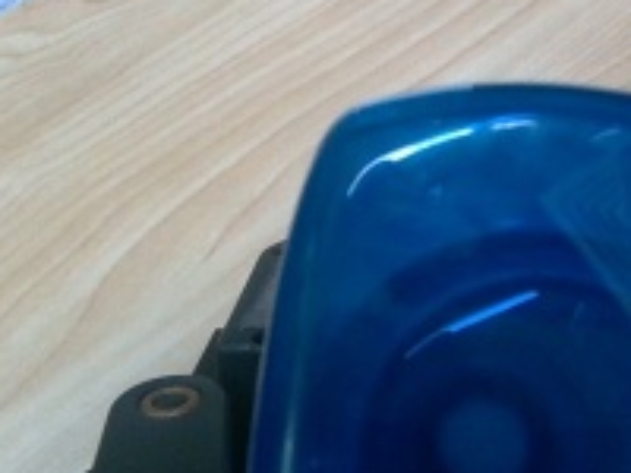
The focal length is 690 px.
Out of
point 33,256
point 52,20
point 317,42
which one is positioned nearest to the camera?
point 33,256

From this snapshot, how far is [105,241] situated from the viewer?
0.787 feet

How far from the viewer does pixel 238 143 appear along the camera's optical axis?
251 millimetres

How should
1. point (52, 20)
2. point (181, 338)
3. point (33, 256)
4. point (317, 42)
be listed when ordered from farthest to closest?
1. point (52, 20)
2. point (317, 42)
3. point (33, 256)
4. point (181, 338)

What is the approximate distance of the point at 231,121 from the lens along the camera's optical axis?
255 mm

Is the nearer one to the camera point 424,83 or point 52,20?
point 424,83

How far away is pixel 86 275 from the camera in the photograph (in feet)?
0.771

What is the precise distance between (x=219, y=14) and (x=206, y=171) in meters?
0.072

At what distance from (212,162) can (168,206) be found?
0.022 meters

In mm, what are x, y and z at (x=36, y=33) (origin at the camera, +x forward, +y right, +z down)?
(285, -109, -80)

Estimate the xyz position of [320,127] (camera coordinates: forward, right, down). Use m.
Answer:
(0.249, 0.002, -0.039)

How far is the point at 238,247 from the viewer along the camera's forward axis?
0.762 ft

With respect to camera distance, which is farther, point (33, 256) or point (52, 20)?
point (52, 20)

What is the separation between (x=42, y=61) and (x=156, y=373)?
0.138 metres

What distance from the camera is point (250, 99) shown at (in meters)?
0.259

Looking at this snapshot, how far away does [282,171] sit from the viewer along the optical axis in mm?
243

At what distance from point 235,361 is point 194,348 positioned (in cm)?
13.7

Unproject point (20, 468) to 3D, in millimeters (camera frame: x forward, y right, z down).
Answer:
(209, -87, 69)

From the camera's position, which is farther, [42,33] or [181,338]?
[42,33]

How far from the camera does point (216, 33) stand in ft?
0.901

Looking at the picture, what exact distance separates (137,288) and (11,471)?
0.214 ft

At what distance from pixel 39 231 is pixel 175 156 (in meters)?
0.052

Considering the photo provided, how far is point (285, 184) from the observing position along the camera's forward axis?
0.790ft
